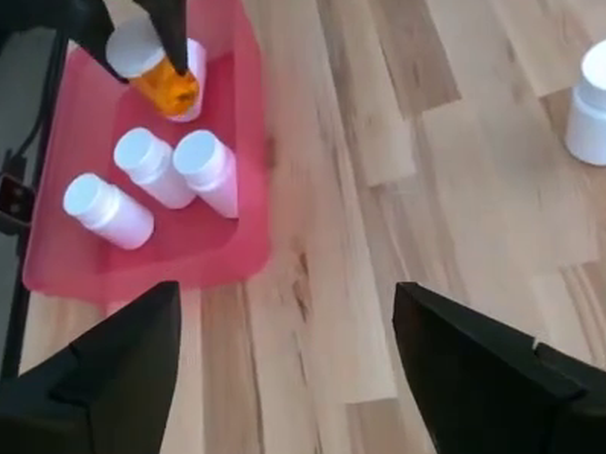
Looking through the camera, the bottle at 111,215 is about 38.4 cm away.
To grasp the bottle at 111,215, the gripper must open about 3.8 cm.
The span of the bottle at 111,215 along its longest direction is 7.6 cm.
